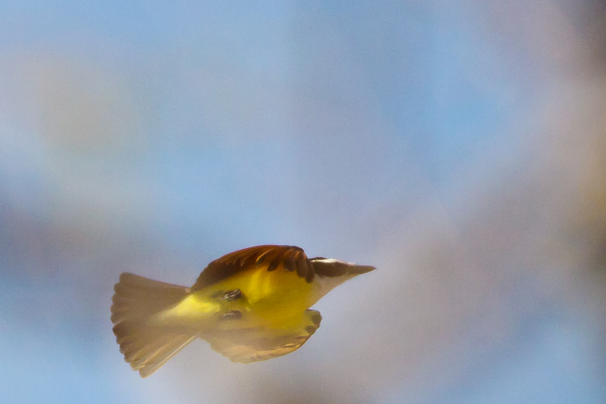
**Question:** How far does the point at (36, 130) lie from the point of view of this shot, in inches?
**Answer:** 18.0in

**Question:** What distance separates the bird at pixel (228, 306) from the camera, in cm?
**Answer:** 42.0cm

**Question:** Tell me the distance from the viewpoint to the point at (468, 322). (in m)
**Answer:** 0.495m

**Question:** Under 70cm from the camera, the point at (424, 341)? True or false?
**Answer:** true

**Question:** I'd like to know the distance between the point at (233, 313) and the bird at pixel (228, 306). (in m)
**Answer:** 0.008m

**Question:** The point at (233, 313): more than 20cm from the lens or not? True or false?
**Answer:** true

